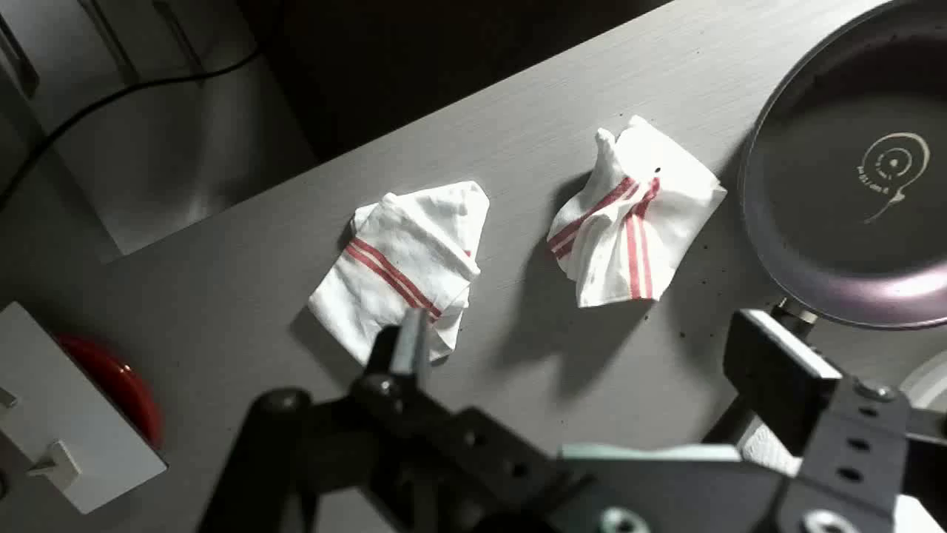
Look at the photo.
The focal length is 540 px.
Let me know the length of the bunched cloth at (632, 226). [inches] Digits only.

7.6

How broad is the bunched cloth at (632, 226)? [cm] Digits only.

13.0

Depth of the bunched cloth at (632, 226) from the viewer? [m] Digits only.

0.554

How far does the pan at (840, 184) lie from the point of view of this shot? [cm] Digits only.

55.1

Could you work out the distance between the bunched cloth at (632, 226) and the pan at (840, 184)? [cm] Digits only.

21.5

